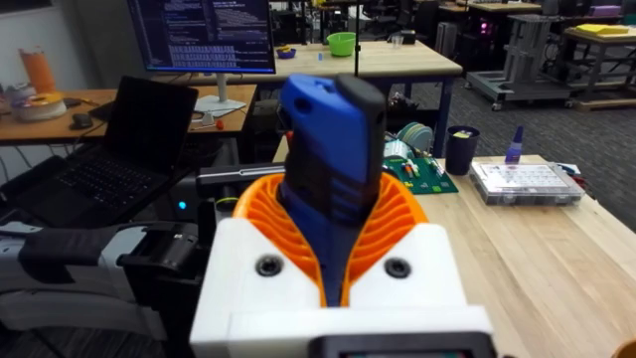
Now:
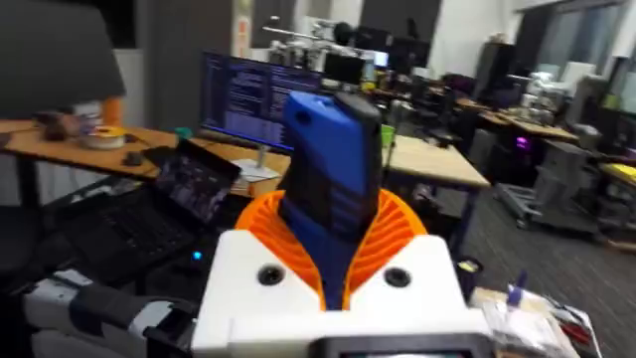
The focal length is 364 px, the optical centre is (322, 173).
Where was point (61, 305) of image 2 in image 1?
[8, 259]
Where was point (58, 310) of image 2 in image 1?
[11, 268]
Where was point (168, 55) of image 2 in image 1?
[87, 5]
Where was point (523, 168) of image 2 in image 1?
[489, 53]
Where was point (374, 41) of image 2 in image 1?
out of view
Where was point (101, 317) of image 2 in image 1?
[62, 260]
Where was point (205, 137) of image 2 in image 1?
hidden
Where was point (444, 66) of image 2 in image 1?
out of view
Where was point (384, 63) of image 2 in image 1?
out of view
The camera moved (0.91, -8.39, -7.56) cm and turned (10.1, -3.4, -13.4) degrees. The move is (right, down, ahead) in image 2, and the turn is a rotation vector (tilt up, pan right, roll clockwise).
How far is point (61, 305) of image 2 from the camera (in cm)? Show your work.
Match in image 1: (8, 259)
Lens distortion: small
With the camera's turn undone = (8, 259) rotated by (-10.1, 3.4, 13.4) degrees = (14, 249)
Shift in y = 249 - 305 = -56 px
Pixels from centre = 249 - 173 = 76 px
Depth = (focal length · move down - pixels from centre · move ahead) / shift = (364 · (-8.39) - 76 · (-7.56)) / (-56) = (-3053.96 - (-574.56)) / (-56) = -2479.4 / (-56) = 44.3 cm
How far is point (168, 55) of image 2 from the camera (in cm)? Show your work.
Match in image 1: (87, 5)
Lens distortion: small
With the camera's turn undone = (87, 5) rotated by (-10.1, 3.4, 13.4) degrees = (165, 40)
Shift in y = 40 - 55 = -15 px
Pixels from centre = 40 - 173 = -133 px
Depth = (focal length · move down - pixels from centre · move ahead) / shift = (364 · (-8.39) - (-133) · (-7.56)) / (-15) = (-3053.96 - 1005.48) / (-15) = -4059.44 / (-15) = 270.6 cm
